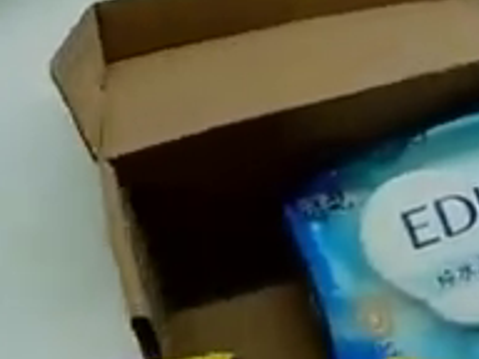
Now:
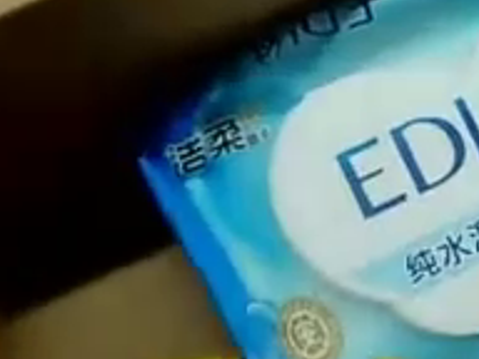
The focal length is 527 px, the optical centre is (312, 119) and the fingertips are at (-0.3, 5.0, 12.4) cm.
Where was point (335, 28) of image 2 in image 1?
[404, 145]
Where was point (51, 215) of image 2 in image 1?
[223, 242]
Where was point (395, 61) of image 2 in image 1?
[440, 163]
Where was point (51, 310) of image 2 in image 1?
[204, 308]
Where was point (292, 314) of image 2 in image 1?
[364, 303]
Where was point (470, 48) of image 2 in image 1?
out of view
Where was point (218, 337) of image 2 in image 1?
[315, 314]
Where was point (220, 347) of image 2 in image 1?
[316, 320]
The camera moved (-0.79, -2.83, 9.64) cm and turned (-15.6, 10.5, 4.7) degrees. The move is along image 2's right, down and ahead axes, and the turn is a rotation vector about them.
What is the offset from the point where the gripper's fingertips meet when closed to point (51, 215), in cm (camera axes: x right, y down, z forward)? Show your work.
In image 1: (223, 242)
Lens distortion: large, but it mostly cancels out here
With the camera's turn undone = (223, 242) rotated by (15.6, -10.5, -4.7) degrees = (128, 109)
Disparity in y = 109 - 215 = -106 px
Pixels from centre = 109 - 119 = -10 px
Depth = (focal length * move down - pixels from centre * move ahead) / disparity = (527 * (-2.83) - (-10) * 9.64) / (-106) = (-1491.41 - (-96.4)) / (-106) = -1395.01 / (-106) = 13.2 cm
Right of the camera ~ -7.3 cm
Down from the camera ~ 2.7 cm
From the fingertips = (right, down, depth) - fingertips = (-7.3, 2.7, 13.2) - (-0.3, 5.0, 12.4) = (-7.0, -2.3, 0.8) cm
Between the fingers? no
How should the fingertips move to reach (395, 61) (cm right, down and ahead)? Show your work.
In image 1: (440, 163)
Lens distortion: small
With the camera's turn undone = (440, 163) rotated by (15.6, -10.5, -4.7) degrees = (339, 12)
Disparity in x = 339 - 395 = -56 px
Pixels from centre = 339 - 312 = 27 px
Depth = (focal length * move right - pixels from centre * move ahead) / disparity = (527 * (-0.79) - 27 * 9.64) / (-56) = (-416.33 - 260.28) / (-56) = -676.61 / (-56) = 12.1 cm
Right of the camera = (x - centre x) * depth / focal length = (395 - 312) * 12.1 / 527 = 1.9 cm
Down from the camera = (y - centre y) * depth / focal length = (61 - 119) * 12.1 / 527 = -1.3 cm
From the fingertips = (right, down, depth) - fingertips = (1.9, -1.3, 12.1) - (-0.3, 5.0, 12.4) = (2.2, -6.3, -0.3) cm
Between the fingers? no
